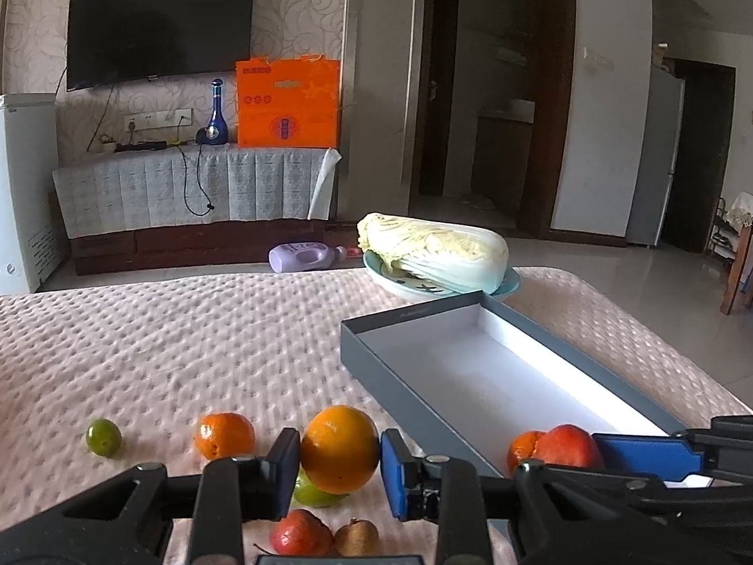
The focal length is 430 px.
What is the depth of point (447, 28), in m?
2.71
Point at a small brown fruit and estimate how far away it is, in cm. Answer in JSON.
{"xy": [356, 538], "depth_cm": 21.0}
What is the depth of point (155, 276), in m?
1.70
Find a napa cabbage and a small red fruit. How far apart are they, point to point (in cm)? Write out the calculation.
Napa cabbage: pixel (433, 256), depth ≈ 50.2 cm
Small red fruit: pixel (301, 533), depth ≈ 20.5 cm
Offset in the image plane ≈ 24.2 cm
Depth offset = 50.2 - 20.5 = 29.7 cm
Straight-line distance = √(offset in the image plane² + depth offset²) = √(24.2² + 29.7²) = 38.3 cm
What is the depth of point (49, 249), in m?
1.59
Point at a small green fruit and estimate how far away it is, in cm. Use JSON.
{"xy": [103, 437], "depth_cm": 26.1}
